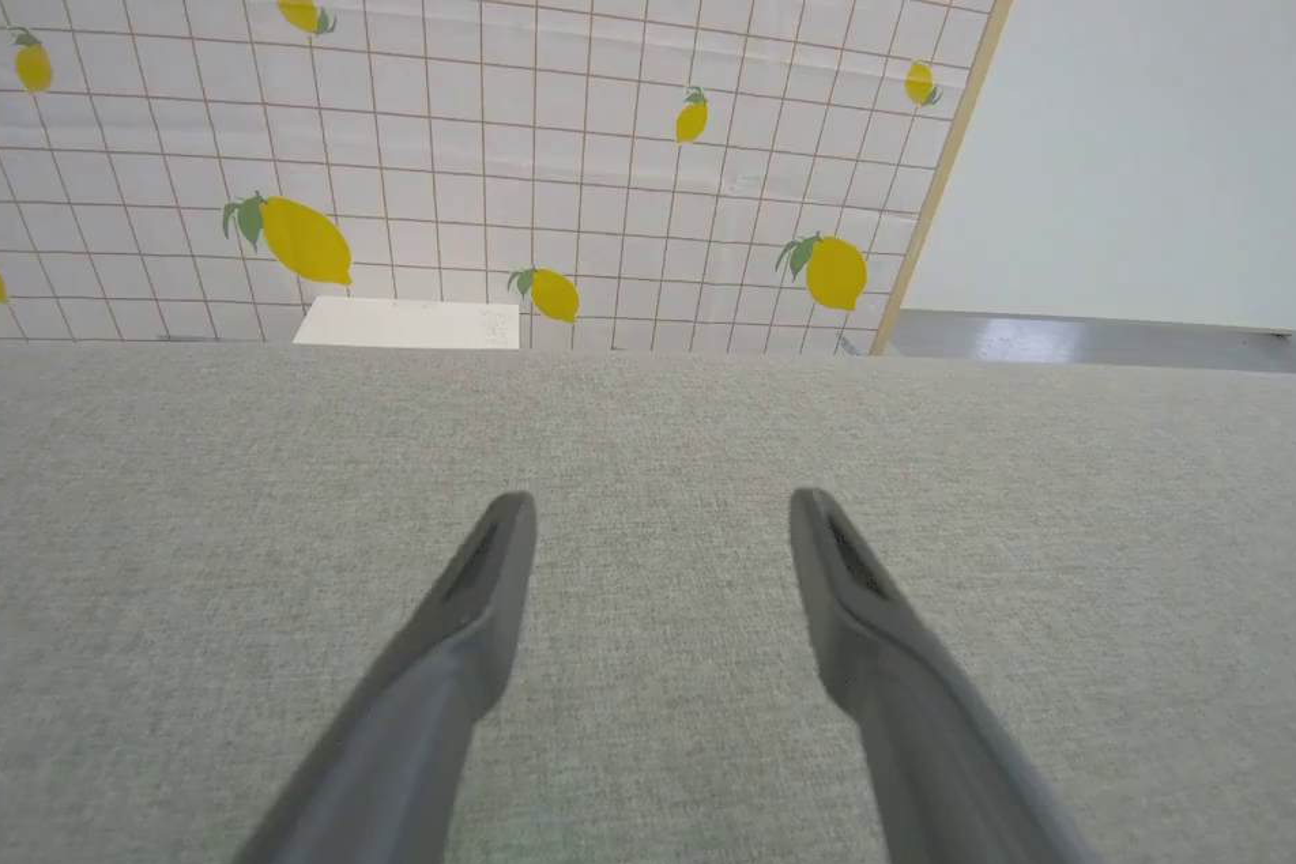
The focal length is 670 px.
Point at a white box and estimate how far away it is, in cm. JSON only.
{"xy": [407, 324], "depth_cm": 70.4}
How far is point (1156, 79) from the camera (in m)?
0.864
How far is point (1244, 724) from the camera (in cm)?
14.8
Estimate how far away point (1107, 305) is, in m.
1.089
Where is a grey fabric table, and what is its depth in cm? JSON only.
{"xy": [639, 436], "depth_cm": 22.1}
